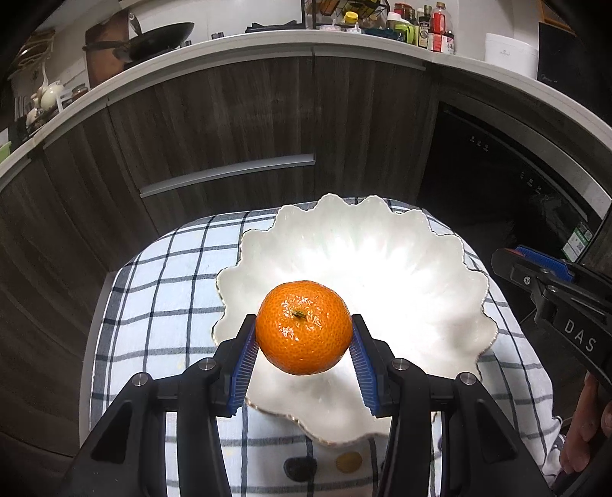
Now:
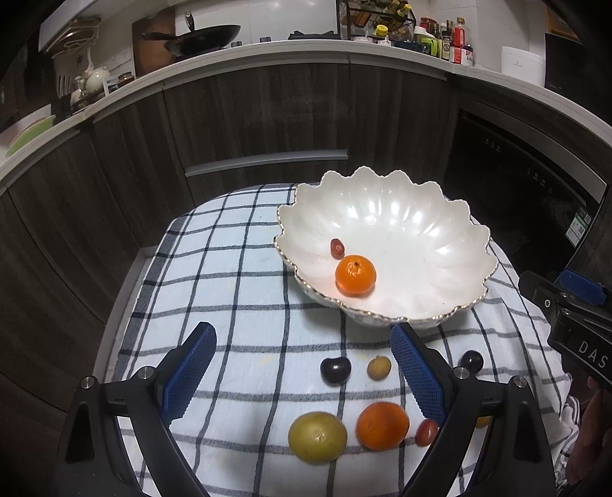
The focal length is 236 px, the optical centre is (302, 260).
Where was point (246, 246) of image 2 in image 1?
[192, 309]
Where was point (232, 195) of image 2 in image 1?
[179, 233]
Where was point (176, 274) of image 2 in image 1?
[125, 346]
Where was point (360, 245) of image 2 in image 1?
hidden
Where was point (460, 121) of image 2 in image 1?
[442, 116]
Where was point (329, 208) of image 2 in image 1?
[287, 255]
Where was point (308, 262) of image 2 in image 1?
hidden
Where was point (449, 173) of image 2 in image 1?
[429, 172]
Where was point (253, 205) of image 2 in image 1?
[201, 248]
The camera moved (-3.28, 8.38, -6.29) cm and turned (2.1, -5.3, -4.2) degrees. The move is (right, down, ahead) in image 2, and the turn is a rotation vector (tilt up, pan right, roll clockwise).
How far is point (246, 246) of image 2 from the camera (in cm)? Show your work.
In image 1: (192, 309)
Lens distortion: too large to triangulate
Estimated depth ~ 34.3 cm
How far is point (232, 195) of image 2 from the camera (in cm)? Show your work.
In image 1: (179, 233)
Lens distortion: too large to triangulate
Estimated depth ~ 45.2 cm
